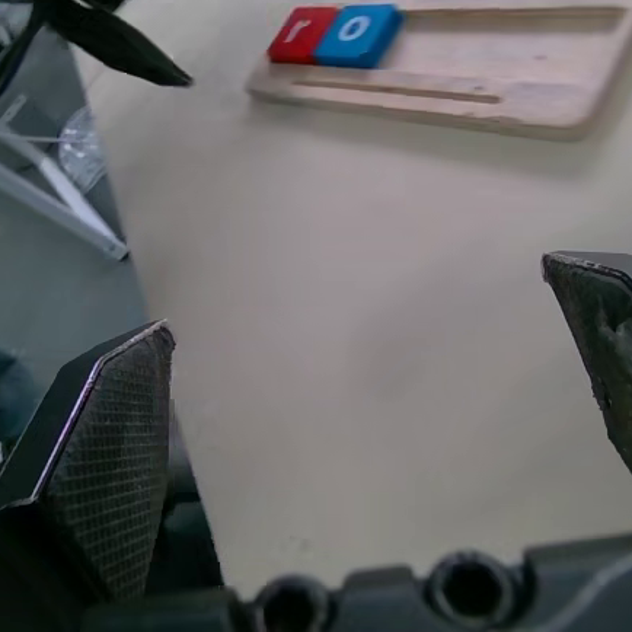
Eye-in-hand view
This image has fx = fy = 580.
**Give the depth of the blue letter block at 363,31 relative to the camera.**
From where the picture was taken, the blue letter block at 363,31 is about 256 millimeters away.

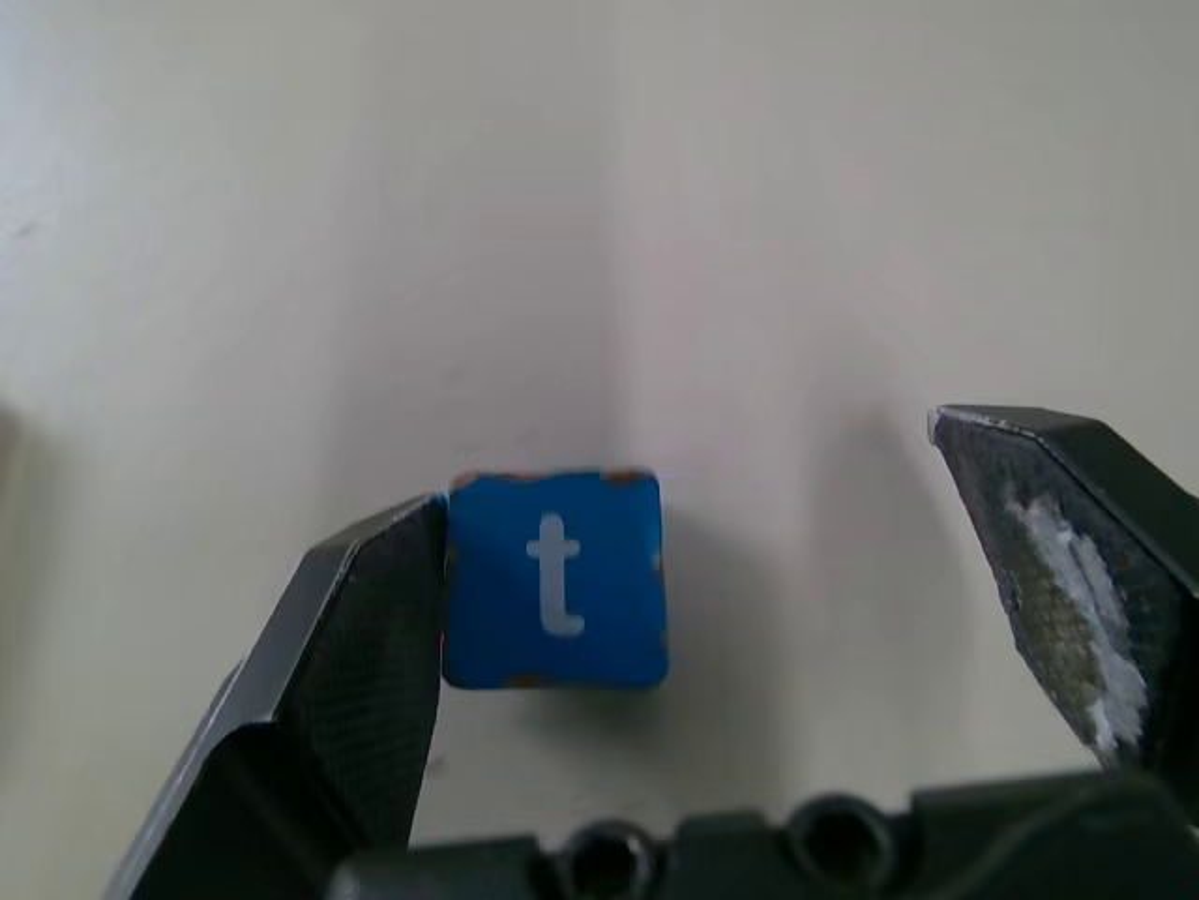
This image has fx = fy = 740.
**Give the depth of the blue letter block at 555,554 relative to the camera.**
From where the picture was taken, the blue letter block at 555,554 is about 100 millimeters away.

